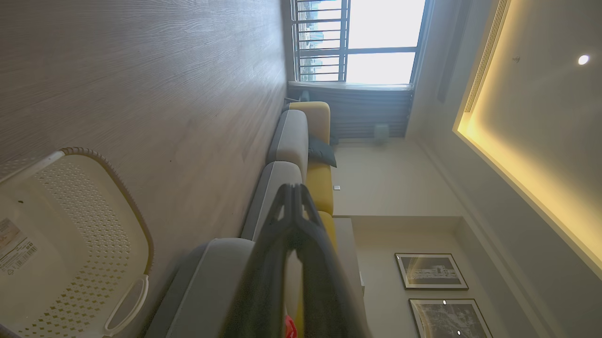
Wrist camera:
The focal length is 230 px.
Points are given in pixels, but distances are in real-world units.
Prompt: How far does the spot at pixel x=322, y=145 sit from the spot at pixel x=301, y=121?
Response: About 0.54 metres, straight-line.

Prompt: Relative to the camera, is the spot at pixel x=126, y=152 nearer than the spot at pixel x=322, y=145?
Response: Yes.

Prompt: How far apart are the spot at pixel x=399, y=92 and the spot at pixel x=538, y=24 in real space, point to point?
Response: approx 1.70 metres

